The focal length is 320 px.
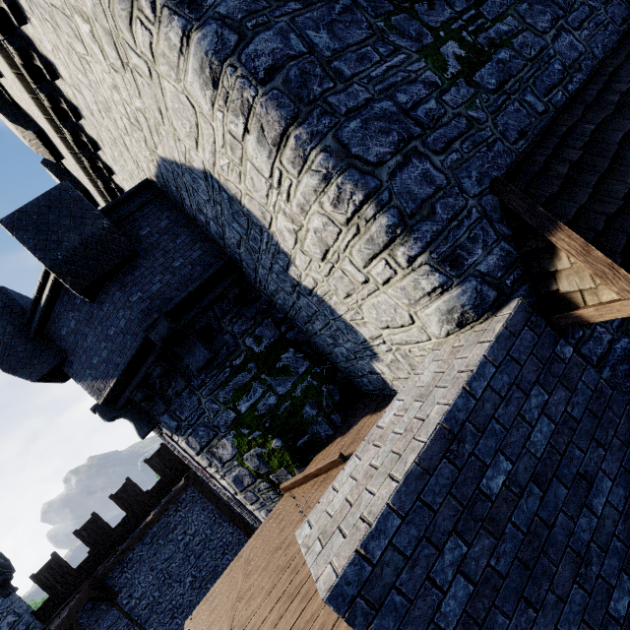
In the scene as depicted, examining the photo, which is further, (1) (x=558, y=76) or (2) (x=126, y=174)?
(2) (x=126, y=174)

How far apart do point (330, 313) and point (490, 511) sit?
3544 millimetres

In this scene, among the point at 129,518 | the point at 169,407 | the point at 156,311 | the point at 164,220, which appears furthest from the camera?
the point at 129,518

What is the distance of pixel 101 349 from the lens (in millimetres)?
7070

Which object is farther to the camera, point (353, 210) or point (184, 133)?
point (184, 133)

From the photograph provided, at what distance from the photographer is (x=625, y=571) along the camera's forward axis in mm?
2699

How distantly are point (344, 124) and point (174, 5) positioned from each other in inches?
79.6

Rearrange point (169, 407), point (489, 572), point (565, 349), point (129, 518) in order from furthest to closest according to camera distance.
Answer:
point (129, 518) > point (169, 407) > point (565, 349) > point (489, 572)

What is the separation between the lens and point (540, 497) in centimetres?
265

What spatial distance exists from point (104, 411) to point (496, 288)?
28.7 feet

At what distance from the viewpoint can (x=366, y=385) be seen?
712 centimetres

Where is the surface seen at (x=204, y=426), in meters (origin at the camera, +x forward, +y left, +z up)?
(7.68, 2.70, -2.73)

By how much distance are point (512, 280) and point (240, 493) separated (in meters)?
8.04

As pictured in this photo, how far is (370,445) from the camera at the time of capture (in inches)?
125

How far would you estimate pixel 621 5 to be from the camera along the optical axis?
4.93 meters

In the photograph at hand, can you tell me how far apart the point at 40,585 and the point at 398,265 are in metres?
20.5

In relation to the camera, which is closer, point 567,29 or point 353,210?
point 353,210

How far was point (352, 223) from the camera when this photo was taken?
3379 mm

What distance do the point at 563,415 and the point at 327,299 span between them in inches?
129

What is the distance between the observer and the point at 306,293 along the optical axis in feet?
18.2

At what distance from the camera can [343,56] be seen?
330 centimetres

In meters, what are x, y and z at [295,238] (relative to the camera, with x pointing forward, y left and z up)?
(4.34, 0.26, 1.05)

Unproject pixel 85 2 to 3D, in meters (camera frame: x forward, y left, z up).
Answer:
(3.66, 2.67, 3.63)
